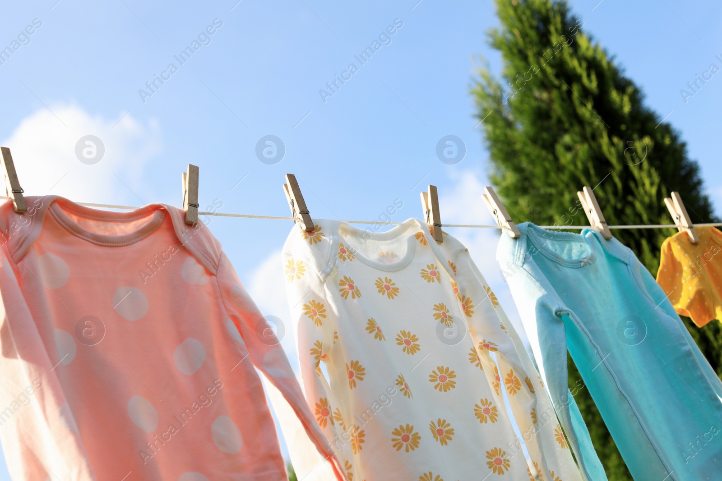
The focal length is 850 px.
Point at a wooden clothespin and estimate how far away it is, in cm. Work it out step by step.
Location: (191, 194)
Edges: (190, 163), (191, 225)
Size in pixels = √((191 − 190)² + (225 − 163)²) = 62 px
Actual size ≈ 7.0 cm
Depth = focal length × actual size / size in pixels = 850 × 7.0 / 62 = 96.0 cm
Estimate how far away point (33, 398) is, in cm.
79.5
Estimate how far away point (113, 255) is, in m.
0.894
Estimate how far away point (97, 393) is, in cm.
82.4
